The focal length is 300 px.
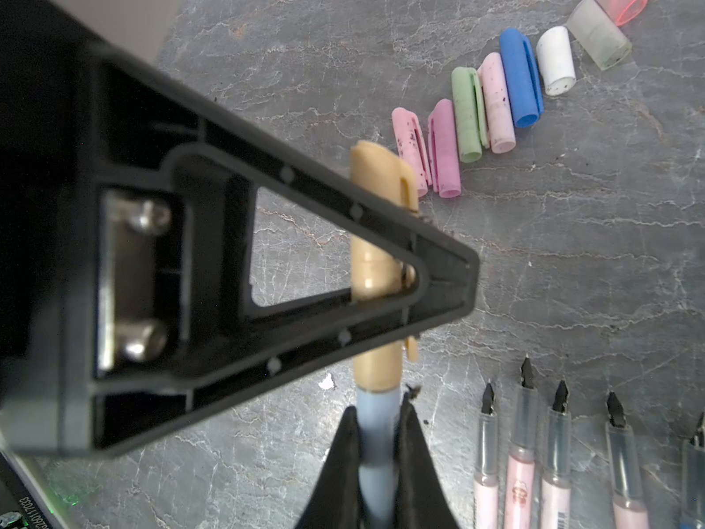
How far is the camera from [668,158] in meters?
0.14

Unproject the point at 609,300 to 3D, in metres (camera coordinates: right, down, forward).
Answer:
(0.131, 0.017, 0.143)

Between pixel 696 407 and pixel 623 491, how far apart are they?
0.160ft

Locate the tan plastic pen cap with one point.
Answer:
(382, 183)

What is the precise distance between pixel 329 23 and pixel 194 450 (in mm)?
331

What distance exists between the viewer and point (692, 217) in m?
0.13

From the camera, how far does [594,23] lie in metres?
0.15

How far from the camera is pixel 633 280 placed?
0.458ft

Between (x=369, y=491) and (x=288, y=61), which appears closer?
(x=369, y=491)

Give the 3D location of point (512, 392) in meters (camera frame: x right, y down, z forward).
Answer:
(0.086, 0.064, 0.156)

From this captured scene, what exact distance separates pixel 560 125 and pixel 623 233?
6.6cm

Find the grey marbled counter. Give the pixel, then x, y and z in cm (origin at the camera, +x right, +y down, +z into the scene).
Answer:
(584, 274), at (12.3, 0.5, 14.8)

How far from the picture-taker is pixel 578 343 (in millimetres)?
146

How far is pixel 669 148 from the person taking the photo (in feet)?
0.46

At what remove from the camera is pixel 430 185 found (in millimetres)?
187

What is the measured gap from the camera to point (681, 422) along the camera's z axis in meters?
0.13

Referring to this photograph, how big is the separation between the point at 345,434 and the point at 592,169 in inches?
6.96

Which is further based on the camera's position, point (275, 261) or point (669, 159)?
point (275, 261)

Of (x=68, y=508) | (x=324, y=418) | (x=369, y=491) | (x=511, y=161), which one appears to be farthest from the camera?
(x=68, y=508)
